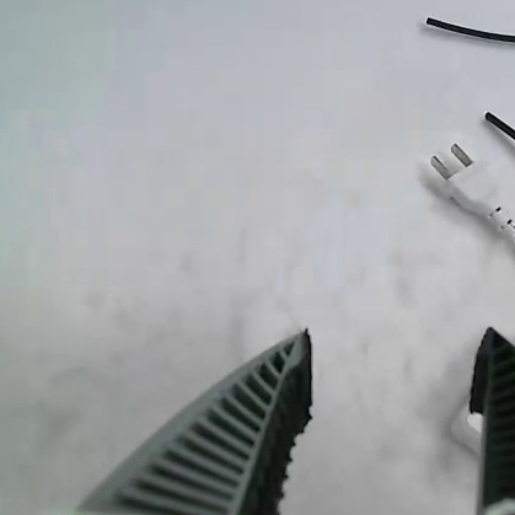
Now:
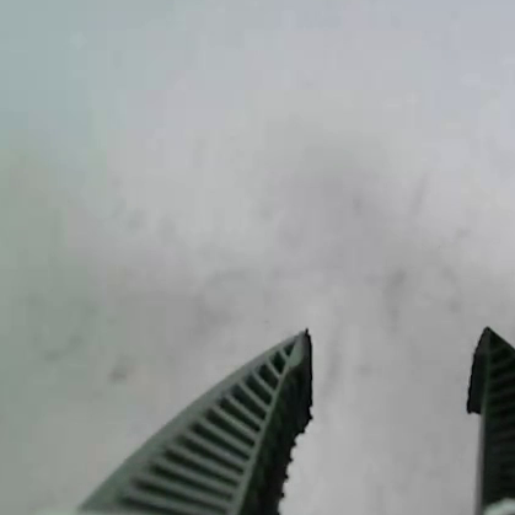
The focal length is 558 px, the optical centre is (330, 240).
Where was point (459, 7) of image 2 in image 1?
[247, 61]
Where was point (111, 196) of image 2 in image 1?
out of view
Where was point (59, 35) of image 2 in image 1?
out of view
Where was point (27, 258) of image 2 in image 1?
out of view
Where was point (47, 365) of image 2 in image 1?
out of view
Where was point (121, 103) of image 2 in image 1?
out of view
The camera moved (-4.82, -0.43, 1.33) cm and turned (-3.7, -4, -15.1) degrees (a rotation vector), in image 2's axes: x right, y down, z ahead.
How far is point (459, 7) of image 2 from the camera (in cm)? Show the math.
Match in image 1: (247, 61)
Lens distortion: small
Without the rotation = (247, 61) rotated by (3.7, 4, 15.1) degrees = (340, 11)
Parallax in x = 340 - 459 = -119 px
Pixels from centre = 340 - 330 = 10 px
Depth = (focal length * move right - pixels from centre * move ahead) / parallax = (558 * (-4.82) - 10 * 1.33) / (-119) = (-2689.56 - 13.3) / (-119) = -2702.86 / (-119) = 22.7 cm
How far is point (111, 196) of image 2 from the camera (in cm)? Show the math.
Match in image 1: out of view, so can't triangulate
Depth by eye: about 20.4 cm
